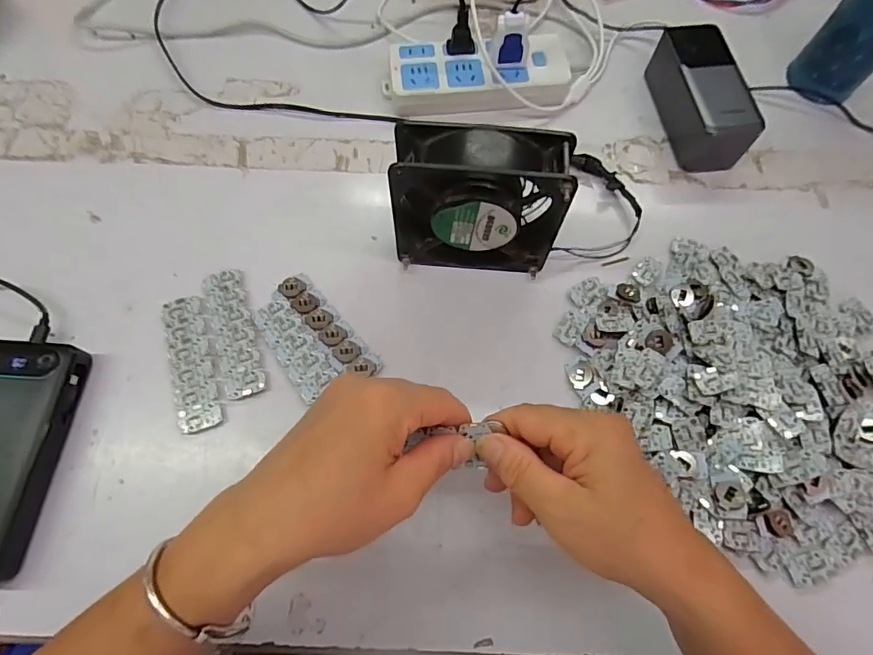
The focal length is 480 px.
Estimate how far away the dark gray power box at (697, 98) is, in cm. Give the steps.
Opposite edges: (673, 27), (729, 169)
Real size ≈ 13.9 cm
Size in the image = sqrt((729 - 673)^2 + (169 - 27)^2) = 153 px
Distance = focal length * real size / size in the image = 480 * 13.9 / 153 = 43.6 cm
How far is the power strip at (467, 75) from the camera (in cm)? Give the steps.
Opposite edges: (385, 82), (570, 70)
Real size ≈ 17.9 cm
Size in the image = sqrt((570 - 385)^2 + (82 - 70)^2) = 185 px
Distance = focal length * real size / size in the image = 480 * 17.9 / 185 = 46.4 cm
